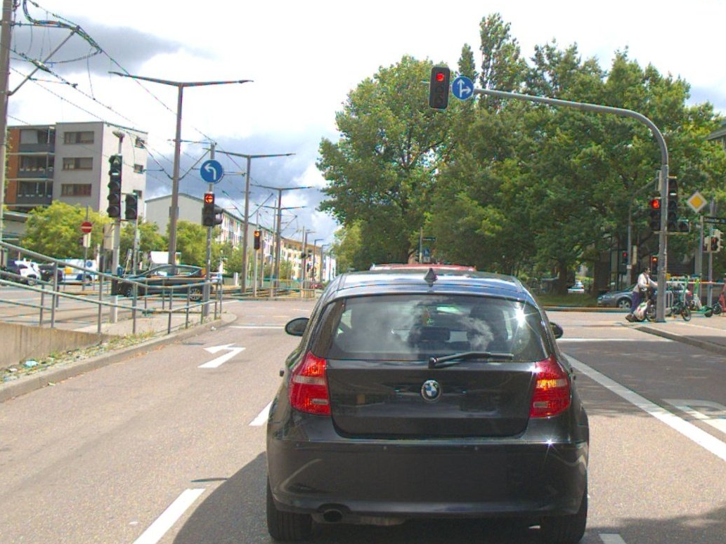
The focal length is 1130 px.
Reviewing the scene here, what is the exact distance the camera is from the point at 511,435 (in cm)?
550

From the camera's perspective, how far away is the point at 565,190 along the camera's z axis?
56.5 metres

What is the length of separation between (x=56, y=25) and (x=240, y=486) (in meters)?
24.1

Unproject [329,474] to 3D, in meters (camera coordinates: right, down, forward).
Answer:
(-0.16, 0.93, 5.52)

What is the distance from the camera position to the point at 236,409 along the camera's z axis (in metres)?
11.5

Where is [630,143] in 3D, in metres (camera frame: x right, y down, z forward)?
(15.11, -6.97, 63.33)

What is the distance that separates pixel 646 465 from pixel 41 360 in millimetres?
8748

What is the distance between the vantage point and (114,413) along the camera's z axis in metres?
11.2

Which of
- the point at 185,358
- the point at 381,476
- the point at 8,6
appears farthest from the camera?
the point at 8,6

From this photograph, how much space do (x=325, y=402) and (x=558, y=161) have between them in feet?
177

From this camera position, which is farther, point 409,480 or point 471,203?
point 471,203

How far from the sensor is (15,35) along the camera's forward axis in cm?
2998

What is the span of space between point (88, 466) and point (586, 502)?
417 centimetres

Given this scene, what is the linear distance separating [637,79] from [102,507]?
5479cm

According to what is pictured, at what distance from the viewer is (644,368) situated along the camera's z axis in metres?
16.6

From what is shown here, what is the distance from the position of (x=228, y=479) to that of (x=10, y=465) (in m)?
1.72

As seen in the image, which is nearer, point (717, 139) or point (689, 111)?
point (689, 111)

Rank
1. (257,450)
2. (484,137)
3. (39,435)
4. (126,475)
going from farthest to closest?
(484,137)
(39,435)
(257,450)
(126,475)

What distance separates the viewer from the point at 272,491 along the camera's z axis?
24.5 ft

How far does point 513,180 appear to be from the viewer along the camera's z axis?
215ft

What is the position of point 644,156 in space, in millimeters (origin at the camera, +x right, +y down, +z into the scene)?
(13861, -5404, 55054)

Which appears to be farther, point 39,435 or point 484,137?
point 484,137

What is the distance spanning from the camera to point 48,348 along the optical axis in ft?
50.2
